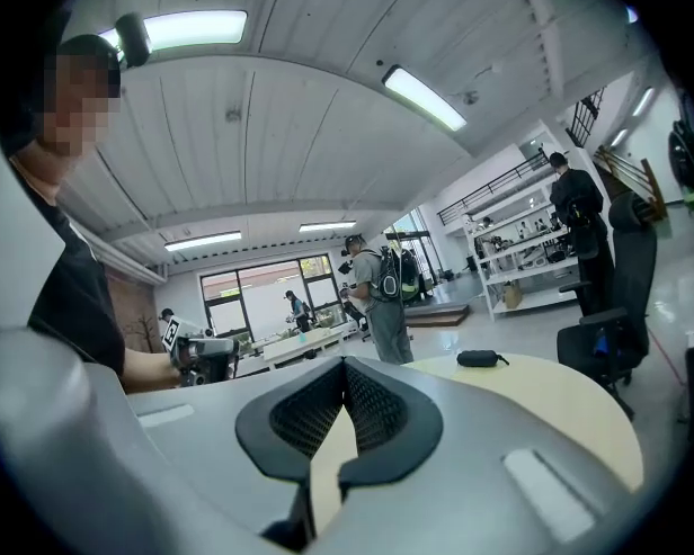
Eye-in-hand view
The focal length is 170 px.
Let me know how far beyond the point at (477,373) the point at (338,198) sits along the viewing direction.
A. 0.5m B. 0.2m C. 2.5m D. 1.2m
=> C
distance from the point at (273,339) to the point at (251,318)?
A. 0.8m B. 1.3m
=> A
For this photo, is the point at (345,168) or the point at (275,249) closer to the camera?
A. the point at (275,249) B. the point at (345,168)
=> B
